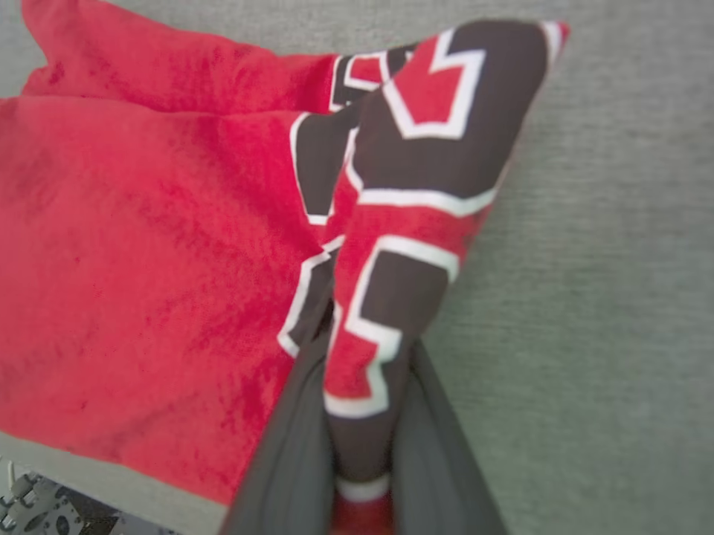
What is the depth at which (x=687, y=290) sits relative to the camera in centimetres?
9.5

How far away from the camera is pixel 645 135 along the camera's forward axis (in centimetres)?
9.9

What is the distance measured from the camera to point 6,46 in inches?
7.04

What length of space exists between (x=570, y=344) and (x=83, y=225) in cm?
18.3

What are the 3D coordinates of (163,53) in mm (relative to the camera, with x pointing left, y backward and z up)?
(76, -138, 84)

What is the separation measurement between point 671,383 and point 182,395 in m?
0.154

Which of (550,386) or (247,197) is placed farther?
(247,197)

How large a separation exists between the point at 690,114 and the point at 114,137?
190mm

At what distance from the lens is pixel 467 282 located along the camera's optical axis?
0.110 metres

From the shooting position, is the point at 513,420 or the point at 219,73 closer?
the point at 513,420

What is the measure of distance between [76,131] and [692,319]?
8.74 inches

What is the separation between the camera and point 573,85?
0.104 metres

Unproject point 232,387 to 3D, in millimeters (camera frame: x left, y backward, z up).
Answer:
(43, -126, -42)

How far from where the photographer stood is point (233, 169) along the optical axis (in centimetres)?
12.8

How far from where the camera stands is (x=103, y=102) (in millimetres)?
142

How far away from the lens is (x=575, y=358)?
102mm

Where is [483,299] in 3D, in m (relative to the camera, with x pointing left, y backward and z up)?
(-0.038, -0.109, -0.010)

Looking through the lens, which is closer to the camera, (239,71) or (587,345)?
(587,345)

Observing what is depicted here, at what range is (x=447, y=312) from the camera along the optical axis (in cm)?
11.2

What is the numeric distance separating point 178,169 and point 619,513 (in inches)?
6.96

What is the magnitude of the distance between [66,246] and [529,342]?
181 mm
